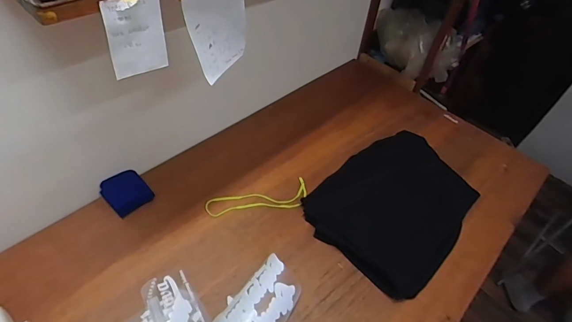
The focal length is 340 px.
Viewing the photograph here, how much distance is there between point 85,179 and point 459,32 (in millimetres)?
1462

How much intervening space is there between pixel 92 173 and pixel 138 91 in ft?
0.864

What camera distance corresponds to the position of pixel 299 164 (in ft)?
3.638

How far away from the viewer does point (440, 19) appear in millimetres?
1306

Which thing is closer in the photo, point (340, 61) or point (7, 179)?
point (7, 179)

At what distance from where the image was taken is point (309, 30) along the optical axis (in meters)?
1.669

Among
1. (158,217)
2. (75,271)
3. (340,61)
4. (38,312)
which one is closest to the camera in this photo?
(38,312)

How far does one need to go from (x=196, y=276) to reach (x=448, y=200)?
2.544ft

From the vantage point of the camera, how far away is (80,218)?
936 millimetres

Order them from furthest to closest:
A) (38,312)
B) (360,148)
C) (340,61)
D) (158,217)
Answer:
1. (340,61)
2. (360,148)
3. (158,217)
4. (38,312)

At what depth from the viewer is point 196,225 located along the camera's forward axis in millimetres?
949

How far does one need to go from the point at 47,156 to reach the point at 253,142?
0.562 meters

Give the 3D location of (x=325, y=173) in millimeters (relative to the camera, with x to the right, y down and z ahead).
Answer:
(126, 41, 1099)

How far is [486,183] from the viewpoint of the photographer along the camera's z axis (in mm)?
1177

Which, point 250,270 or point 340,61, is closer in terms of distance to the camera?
point 250,270

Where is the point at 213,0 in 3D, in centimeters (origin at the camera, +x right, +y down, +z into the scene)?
(-11.0, -24.3, 51.6)

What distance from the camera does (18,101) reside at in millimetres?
797

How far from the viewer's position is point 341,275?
89.1 centimetres

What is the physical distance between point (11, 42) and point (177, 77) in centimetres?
37.5

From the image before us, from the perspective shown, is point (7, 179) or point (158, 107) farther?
point (158, 107)

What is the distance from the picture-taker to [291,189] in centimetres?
105.1

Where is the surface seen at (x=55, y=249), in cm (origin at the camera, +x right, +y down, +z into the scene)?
(-59.8, 23.0, 88.3)

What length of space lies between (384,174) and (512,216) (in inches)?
17.56
